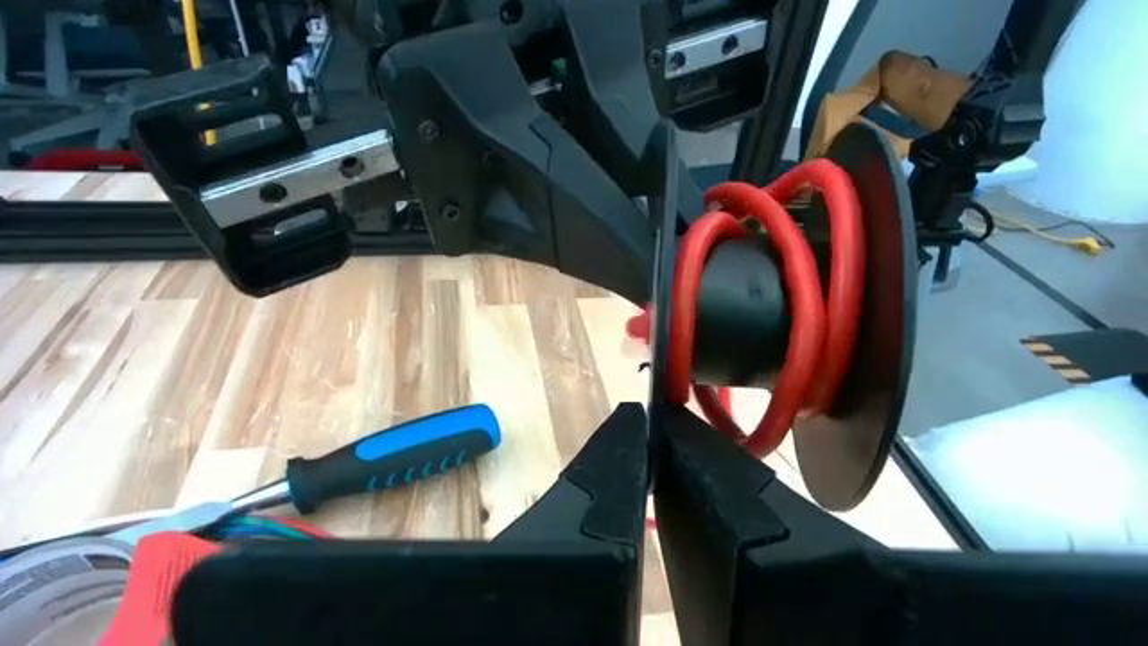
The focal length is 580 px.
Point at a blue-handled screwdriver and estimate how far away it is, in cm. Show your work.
Position in the image: (417, 449)
Endpoints: (296, 458), (312, 509)
Size in pixels = √((312 - 296)² + (509 - 458)²) = 53 px
Real size ≈ 2.9 cm
Distance from the camera = focal length × real size / size in pixels = 580 × 2.9 / 53 = 31.7 cm
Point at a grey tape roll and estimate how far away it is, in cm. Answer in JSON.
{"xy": [65, 576], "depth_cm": 25.2}
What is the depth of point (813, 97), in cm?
131.2
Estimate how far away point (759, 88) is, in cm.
20.5
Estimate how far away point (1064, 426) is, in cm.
47.5
